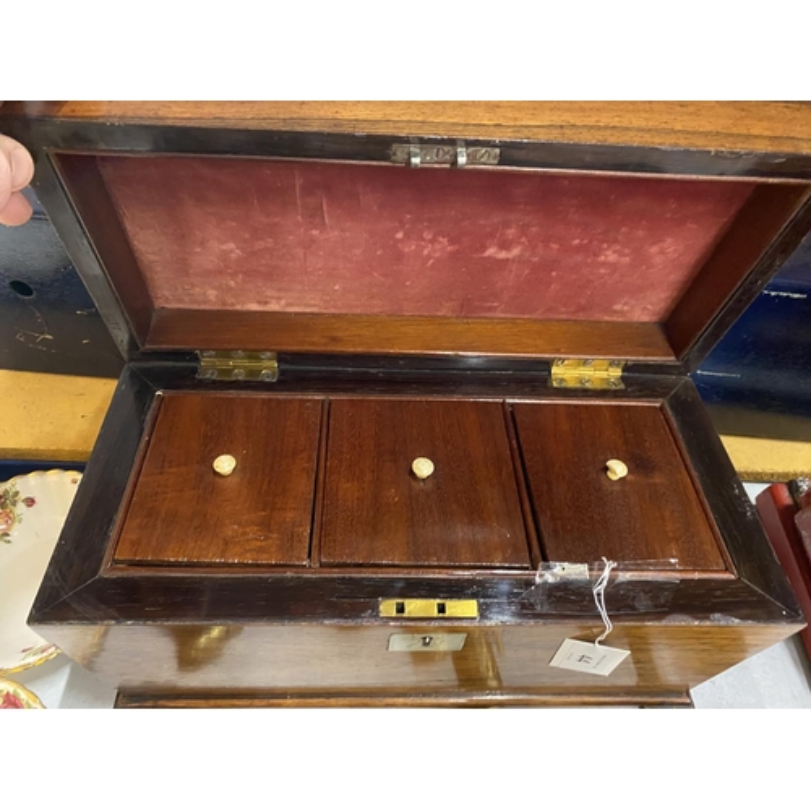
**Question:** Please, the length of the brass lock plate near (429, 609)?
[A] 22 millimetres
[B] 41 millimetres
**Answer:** B

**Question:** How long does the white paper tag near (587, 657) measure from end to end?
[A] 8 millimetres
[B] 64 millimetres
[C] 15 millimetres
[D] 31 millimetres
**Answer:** D

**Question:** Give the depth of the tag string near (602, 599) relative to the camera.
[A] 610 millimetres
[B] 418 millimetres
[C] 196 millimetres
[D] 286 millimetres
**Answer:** B

